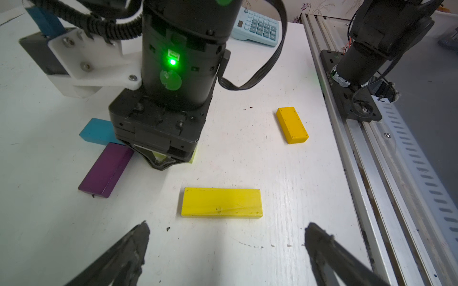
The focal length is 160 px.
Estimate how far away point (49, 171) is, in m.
0.197
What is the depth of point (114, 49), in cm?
12.5
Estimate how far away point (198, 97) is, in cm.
12.8
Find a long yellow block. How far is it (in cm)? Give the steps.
Pixel: (221, 203)
Edges: (182, 202), (262, 204)
Size in pixels = √((262 - 182)² + (204 - 202)²) = 80 px
Physical size ≈ 9.0 cm
Depth = focal length · physical size / size in pixels = 160 · 9.0 / 80 = 18.0 cm
